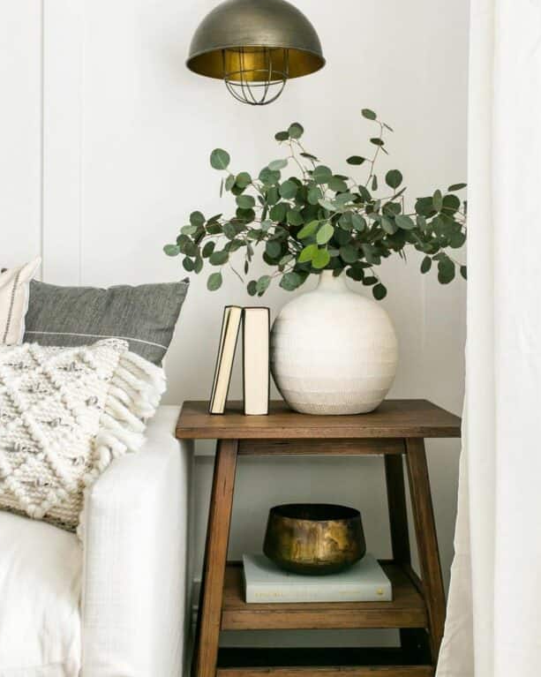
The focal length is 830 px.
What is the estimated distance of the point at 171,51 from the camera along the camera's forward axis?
83.9 inches

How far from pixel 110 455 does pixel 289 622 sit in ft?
1.77

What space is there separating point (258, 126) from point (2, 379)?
1.06m

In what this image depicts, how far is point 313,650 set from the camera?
6.85ft

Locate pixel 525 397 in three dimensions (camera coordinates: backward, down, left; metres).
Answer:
(-1.11, 0.08, -0.34)

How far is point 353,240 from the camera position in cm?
174

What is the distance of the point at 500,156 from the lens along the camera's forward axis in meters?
1.16

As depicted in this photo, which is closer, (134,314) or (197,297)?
(134,314)

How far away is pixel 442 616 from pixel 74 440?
80 centimetres

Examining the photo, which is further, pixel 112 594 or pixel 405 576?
pixel 405 576

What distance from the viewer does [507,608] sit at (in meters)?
1.12

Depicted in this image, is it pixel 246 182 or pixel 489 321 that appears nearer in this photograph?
pixel 489 321

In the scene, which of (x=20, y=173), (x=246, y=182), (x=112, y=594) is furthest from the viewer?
(x=20, y=173)

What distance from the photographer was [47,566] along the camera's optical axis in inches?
46.3

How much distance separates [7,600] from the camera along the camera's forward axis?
1.12m

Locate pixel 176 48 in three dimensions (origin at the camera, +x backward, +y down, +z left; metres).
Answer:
(-2.13, -0.74, 0.24)

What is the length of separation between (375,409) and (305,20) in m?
0.86

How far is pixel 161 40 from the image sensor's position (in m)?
2.13

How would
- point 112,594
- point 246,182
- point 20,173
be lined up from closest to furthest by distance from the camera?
point 112,594 → point 246,182 → point 20,173

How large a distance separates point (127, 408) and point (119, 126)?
965 millimetres

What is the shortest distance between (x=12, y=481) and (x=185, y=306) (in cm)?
90

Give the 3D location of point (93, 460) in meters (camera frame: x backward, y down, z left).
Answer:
(-1.34, 0.20, 0.29)

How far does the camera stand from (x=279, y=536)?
170 centimetres
